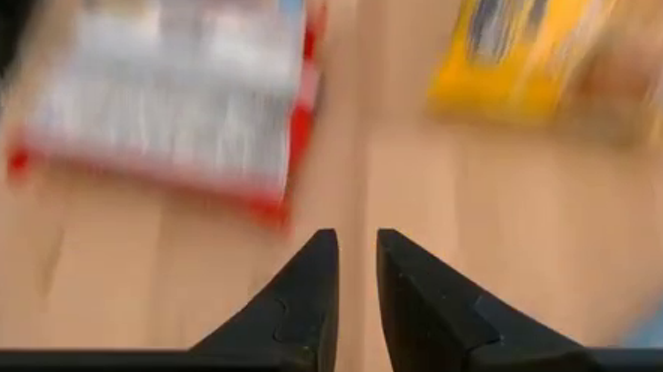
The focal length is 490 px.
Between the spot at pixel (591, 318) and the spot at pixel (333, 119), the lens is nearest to the spot at pixel (591, 318).
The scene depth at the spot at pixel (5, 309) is 20 centimeters.
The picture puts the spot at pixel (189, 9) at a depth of 22 centimeters.
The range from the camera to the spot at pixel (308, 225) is 22 centimeters.
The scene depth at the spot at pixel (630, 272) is 21 centimeters.
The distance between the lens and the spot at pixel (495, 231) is 22 centimeters.
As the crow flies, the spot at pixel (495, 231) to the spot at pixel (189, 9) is 17 centimeters.
